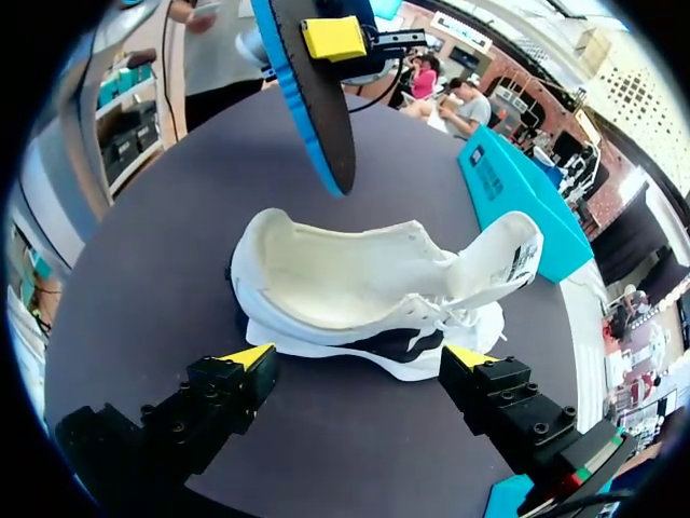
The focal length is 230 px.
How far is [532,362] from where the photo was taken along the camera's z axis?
0.904 feet

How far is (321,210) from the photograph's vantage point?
0.984ft

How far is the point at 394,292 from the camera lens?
0.185 metres

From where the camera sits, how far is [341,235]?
16.9 cm

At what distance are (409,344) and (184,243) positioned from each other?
0.265 m

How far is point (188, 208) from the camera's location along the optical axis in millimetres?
234

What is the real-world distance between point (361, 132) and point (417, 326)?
0.487m

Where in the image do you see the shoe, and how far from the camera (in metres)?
[356, 285], 0.185 metres

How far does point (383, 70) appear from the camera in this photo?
143 mm

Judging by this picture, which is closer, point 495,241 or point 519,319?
point 495,241

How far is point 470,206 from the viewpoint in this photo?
44.5 centimetres

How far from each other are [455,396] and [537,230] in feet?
0.364

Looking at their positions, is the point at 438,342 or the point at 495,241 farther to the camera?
the point at 438,342

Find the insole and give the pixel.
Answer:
[318,103]

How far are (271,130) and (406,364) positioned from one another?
472 mm

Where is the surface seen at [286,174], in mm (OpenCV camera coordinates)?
(-114, -141, 319)

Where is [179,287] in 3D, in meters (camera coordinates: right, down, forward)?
(-0.191, 0.023, 0.184)

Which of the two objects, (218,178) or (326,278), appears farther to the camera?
(218,178)

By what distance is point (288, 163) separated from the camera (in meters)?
0.335
